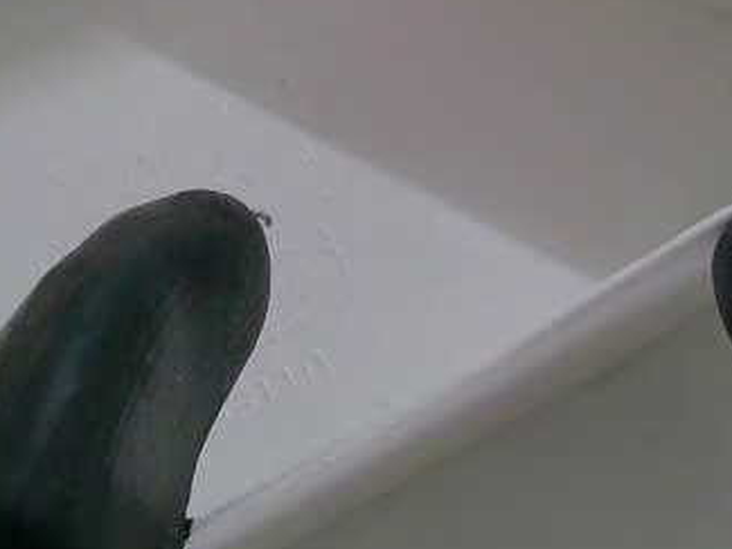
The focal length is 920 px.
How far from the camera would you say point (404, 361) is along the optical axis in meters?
0.139

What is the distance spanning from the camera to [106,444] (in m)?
0.064

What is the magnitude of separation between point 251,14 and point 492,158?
0.060 m

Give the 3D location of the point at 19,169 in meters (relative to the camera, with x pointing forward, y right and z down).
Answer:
(0.172, -0.065, -0.020)

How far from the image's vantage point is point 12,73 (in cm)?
18.2

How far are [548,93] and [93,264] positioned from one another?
110 millimetres

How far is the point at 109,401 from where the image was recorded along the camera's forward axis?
0.215ft

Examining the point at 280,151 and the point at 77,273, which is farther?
the point at 280,151

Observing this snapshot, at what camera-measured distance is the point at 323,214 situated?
159mm

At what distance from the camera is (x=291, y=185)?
0.534 feet

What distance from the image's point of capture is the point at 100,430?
6.4 centimetres

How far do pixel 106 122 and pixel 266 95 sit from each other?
31 mm

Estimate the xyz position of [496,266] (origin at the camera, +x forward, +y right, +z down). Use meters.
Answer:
(0.148, 0.021, -0.001)

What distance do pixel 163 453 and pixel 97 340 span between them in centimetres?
1.2

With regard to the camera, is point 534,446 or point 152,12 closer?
point 534,446

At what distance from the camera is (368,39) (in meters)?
0.175

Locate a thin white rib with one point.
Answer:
(588,309)

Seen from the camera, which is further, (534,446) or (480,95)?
(480,95)
